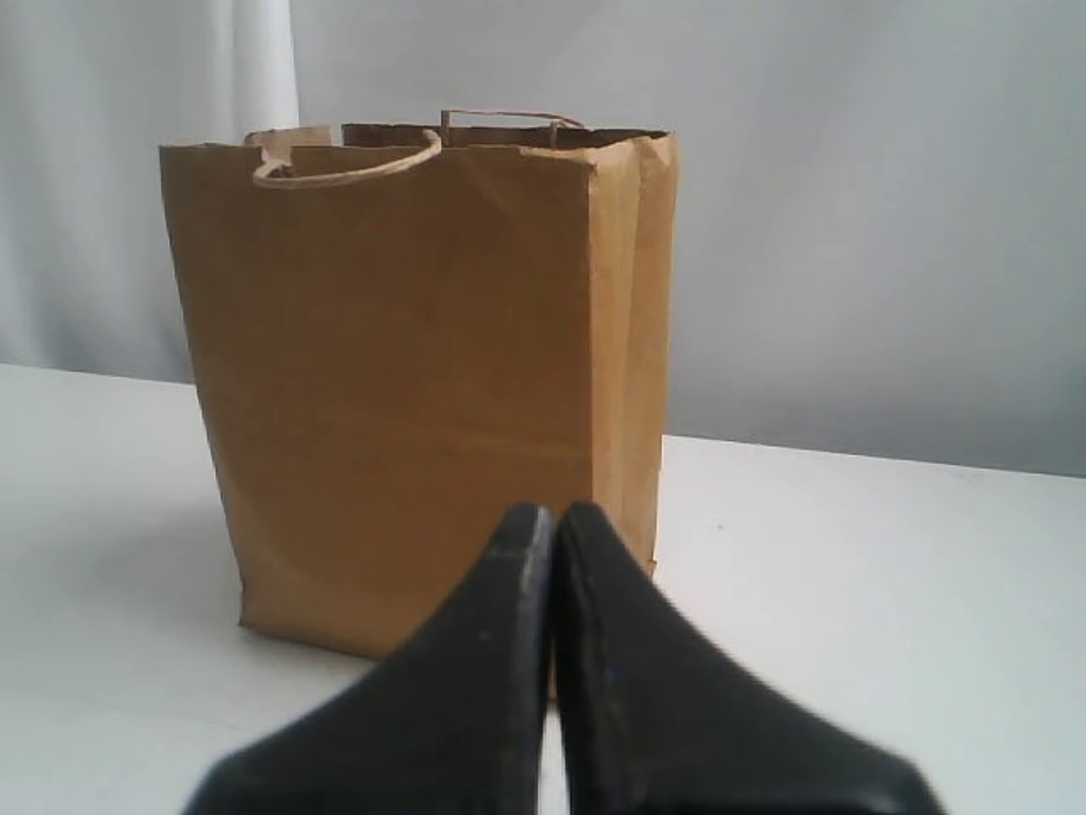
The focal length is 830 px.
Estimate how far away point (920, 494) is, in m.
0.63
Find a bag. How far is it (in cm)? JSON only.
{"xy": [428, 313], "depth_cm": 36.8}
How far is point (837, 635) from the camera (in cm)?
47.7
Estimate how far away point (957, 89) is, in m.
0.67
